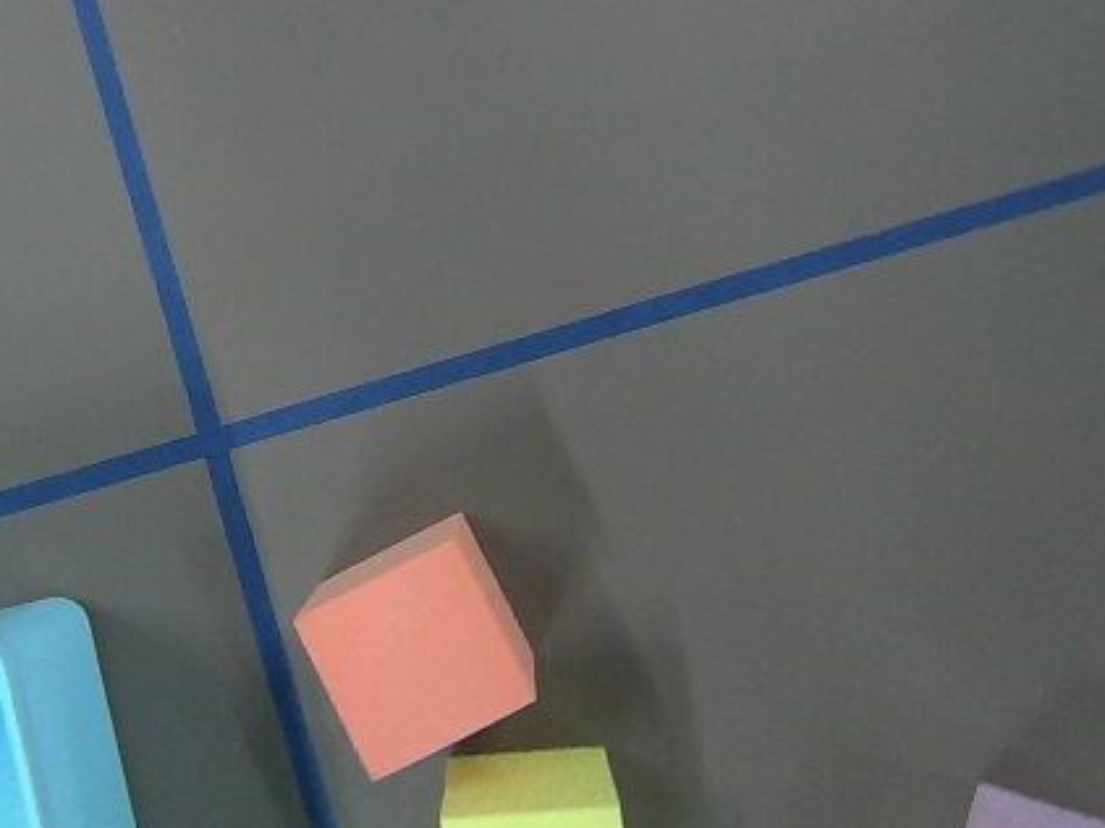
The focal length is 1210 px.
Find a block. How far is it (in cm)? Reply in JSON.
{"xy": [415, 643], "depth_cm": 41.2}
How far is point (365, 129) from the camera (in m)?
0.485
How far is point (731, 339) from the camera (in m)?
0.469
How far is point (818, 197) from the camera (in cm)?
47.0
